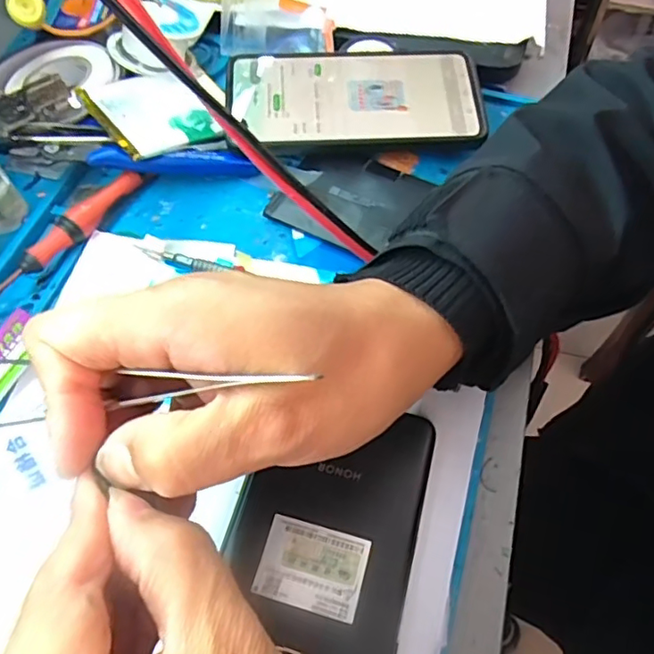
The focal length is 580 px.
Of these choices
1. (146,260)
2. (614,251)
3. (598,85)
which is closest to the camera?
(614,251)

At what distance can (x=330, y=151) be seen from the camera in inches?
13.00

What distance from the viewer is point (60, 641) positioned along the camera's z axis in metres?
0.13

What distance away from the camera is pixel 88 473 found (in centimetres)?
17.0

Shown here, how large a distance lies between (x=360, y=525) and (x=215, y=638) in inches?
4.07

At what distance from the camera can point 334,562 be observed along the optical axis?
229mm

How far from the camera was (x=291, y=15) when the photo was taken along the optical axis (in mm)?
369

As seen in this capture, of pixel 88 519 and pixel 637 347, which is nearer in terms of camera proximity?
pixel 88 519

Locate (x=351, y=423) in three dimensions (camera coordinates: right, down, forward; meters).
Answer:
(0.008, 0.028, 0.171)

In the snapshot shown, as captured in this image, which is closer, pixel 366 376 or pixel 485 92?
pixel 366 376

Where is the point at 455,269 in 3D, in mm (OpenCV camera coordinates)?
(45, -20, 201)

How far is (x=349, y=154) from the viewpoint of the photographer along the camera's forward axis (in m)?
0.33

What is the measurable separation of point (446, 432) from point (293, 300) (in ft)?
0.39

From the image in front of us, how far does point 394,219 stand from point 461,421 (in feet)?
0.39

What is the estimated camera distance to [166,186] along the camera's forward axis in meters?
0.34

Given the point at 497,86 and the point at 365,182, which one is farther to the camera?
the point at 497,86

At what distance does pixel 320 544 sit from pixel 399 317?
4.09 inches

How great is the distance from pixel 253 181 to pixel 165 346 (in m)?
0.19

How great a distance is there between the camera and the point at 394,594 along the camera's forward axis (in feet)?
0.74

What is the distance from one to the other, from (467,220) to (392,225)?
10.7 cm

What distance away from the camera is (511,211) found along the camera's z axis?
0.21m

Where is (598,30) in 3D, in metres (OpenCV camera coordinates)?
(0.665, -0.726, 1.397)

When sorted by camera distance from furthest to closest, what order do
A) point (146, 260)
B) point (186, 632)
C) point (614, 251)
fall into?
point (146, 260) > point (614, 251) > point (186, 632)
